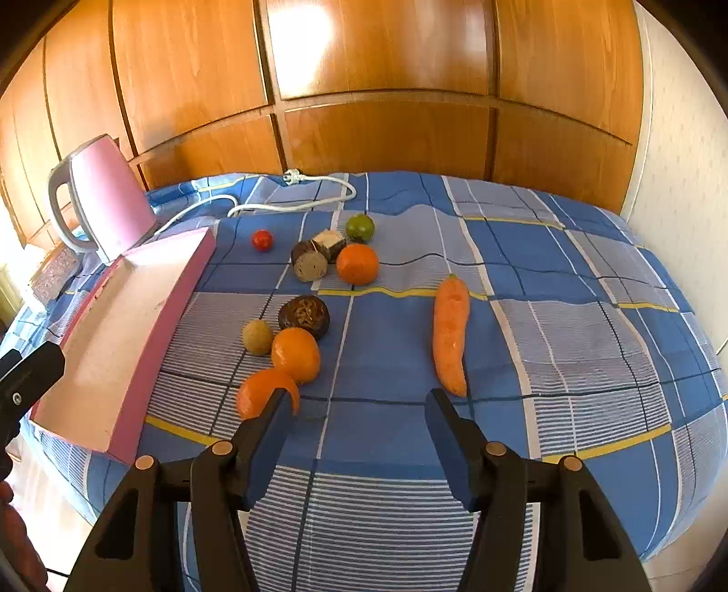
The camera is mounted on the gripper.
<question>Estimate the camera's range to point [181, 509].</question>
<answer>12.4 cm</answer>
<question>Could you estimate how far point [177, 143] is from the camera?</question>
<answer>42.1 cm</answer>
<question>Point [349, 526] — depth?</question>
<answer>12.2 cm</answer>
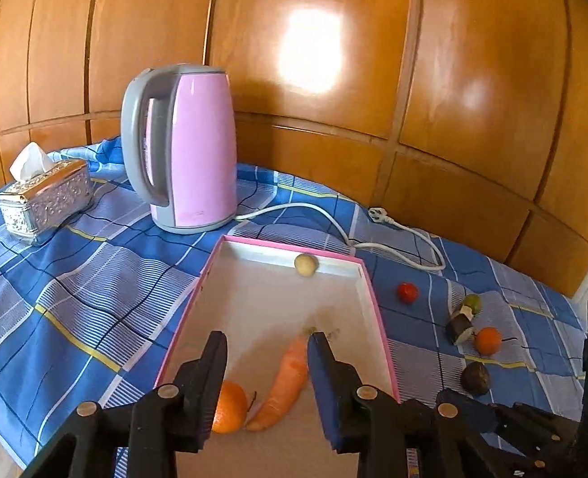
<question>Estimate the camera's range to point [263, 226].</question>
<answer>41.6 cm</answer>
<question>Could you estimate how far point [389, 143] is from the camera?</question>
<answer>49.7 cm</answer>
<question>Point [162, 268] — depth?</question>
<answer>31.1 cm</answer>
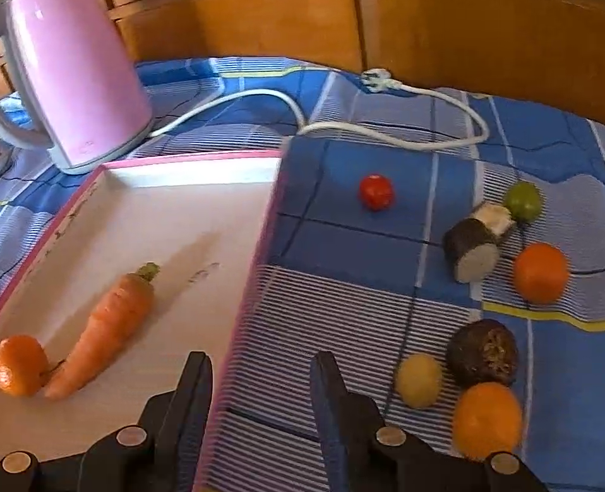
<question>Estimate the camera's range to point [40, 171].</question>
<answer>43.8 cm</answer>
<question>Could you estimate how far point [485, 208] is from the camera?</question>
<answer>25.1 cm</answer>
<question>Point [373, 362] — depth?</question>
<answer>20.7 cm</answer>
